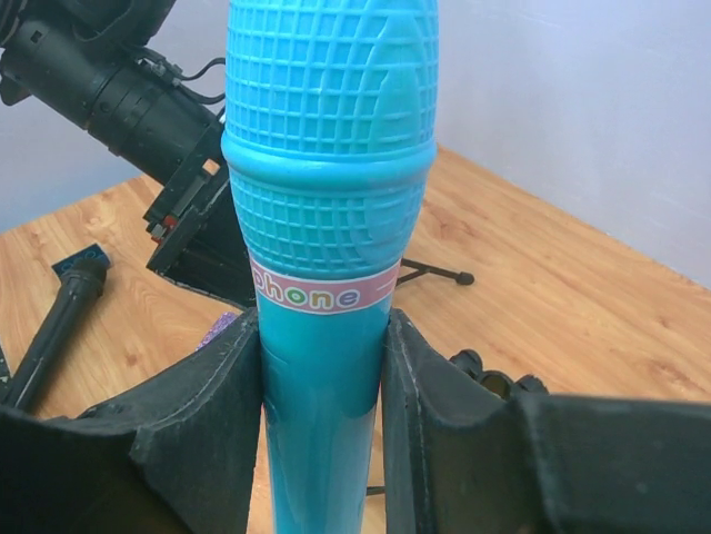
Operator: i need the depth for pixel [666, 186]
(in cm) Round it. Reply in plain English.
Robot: The depth at pixel [666, 186] is 58cm.
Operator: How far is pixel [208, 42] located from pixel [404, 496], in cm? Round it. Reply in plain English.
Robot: A straight line from pixel [208, 42] to pixel [404, 496] would be 85cm long.
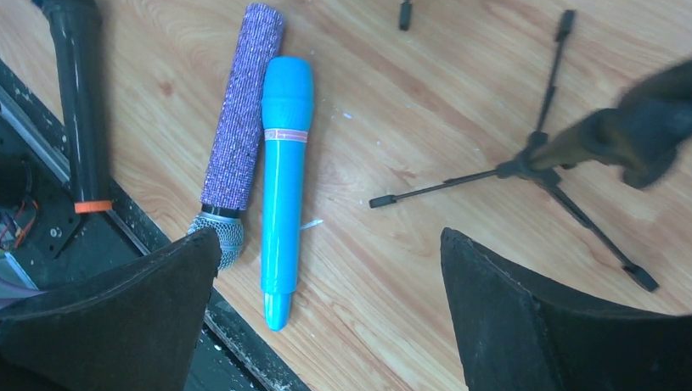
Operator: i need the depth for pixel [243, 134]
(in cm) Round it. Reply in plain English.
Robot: The depth at pixel [243, 134] is 32cm.
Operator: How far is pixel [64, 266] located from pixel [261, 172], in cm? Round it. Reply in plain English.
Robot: A straight line from pixel [64, 266] to pixel [261, 172] would be 26cm long.
